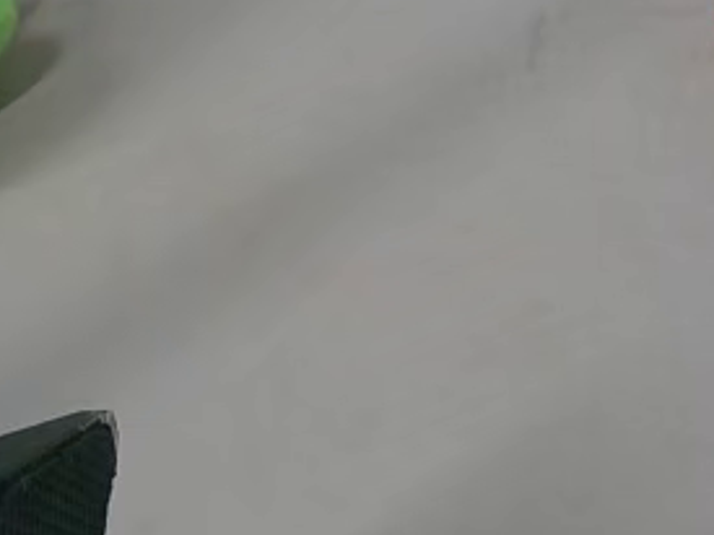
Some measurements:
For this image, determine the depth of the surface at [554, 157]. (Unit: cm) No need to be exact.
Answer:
Roughly 19 centimeters.
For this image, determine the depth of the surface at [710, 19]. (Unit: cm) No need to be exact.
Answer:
Roughly 21 centimeters.
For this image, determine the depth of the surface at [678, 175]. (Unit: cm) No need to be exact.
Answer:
Roughly 18 centimeters.
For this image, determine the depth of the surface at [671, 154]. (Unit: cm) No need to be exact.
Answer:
Roughly 18 centimeters.
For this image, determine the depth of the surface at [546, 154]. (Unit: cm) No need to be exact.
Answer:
Roughly 19 centimeters.
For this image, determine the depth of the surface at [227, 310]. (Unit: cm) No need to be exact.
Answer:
Roughly 19 centimeters.
